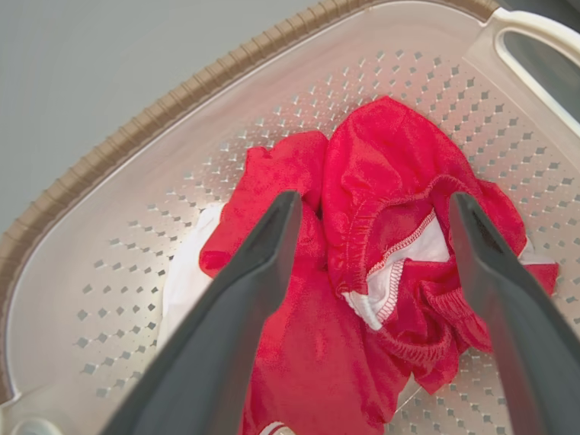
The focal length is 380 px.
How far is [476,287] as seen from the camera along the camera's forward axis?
0.080 meters

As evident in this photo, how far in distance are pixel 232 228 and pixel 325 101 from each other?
3.99 inches

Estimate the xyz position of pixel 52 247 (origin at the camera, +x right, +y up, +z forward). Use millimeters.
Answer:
(-100, -12, 181)

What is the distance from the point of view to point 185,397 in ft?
0.204

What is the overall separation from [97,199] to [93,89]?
0.705ft

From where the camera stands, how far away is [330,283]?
0.238 meters

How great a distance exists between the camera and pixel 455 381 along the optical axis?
25.4cm

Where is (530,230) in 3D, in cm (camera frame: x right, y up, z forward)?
(17.8, -1.1, 25.1)

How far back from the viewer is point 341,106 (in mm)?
260

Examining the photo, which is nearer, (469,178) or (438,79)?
(438,79)

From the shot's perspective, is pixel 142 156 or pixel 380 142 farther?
pixel 380 142

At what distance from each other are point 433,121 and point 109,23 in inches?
12.14

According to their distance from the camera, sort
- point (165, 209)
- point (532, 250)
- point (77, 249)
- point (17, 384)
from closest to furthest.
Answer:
1. point (17, 384)
2. point (77, 249)
3. point (165, 209)
4. point (532, 250)

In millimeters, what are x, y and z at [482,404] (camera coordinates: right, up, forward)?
(116, -114, 217)

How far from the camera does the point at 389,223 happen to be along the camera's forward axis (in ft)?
0.788

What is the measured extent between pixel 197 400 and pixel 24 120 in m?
0.373

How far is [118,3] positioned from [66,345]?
0.314 m

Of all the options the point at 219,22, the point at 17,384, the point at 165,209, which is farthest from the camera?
the point at 219,22

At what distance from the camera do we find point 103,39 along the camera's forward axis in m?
0.358

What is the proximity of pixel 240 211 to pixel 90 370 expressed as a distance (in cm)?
10.5

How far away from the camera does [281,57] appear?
0.613 ft

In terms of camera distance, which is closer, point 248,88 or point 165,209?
point 248,88

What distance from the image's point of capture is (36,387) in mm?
175
